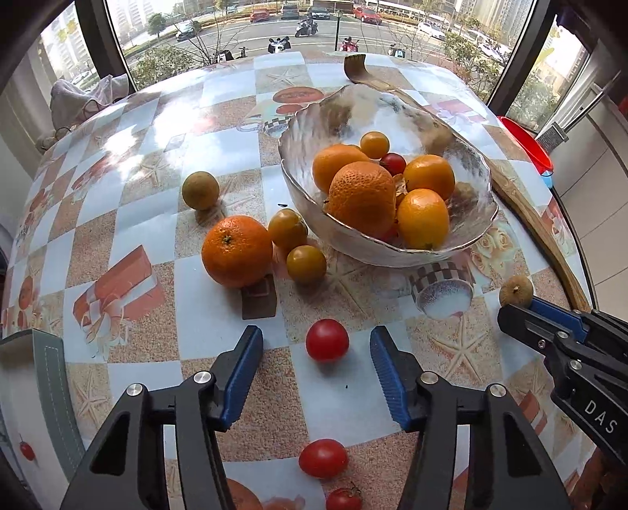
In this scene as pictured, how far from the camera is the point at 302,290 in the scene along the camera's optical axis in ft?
0.444

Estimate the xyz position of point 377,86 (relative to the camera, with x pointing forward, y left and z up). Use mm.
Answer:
(211, -69, 206)

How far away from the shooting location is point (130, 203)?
155 mm

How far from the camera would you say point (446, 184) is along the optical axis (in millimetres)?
130

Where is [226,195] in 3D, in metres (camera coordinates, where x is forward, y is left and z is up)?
(0.158, 0.063, 0.051)

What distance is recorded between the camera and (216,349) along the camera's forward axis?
0.121m

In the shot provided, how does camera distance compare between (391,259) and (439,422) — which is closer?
(439,422)

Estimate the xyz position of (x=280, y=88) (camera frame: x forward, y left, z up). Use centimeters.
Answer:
(21.4, 4.1, 20.2)

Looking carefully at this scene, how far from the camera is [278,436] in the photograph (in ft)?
0.346

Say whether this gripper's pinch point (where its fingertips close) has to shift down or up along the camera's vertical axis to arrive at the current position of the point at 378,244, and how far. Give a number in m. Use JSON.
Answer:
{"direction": "up", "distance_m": 0.044}

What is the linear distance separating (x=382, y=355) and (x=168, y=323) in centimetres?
12.2

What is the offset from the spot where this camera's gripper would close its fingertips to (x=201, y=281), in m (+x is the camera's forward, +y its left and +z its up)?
(0.004, 0.069, 0.027)

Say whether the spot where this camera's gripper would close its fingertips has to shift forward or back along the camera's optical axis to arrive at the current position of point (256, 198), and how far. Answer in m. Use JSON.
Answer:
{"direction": "forward", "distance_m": 0.027}

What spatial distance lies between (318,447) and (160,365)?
0.101 m

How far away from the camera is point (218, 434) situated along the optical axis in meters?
0.103

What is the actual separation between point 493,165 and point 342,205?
0.192 metres

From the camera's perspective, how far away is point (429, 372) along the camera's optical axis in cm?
7.7

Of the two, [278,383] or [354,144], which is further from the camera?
[354,144]

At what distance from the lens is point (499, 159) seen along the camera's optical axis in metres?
0.190

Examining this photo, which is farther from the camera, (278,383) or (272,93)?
(272,93)

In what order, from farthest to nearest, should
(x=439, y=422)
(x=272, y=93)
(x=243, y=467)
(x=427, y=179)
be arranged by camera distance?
(x=272, y=93) > (x=427, y=179) > (x=243, y=467) > (x=439, y=422)

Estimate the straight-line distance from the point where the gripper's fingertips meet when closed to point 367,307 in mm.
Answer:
32

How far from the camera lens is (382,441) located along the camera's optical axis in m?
0.105

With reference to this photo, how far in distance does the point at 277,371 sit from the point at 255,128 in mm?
194

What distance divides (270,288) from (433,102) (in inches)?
11.29

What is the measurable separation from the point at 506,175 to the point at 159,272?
0.323m

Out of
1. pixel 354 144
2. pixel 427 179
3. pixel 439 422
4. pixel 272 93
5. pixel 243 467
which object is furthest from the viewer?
pixel 272 93
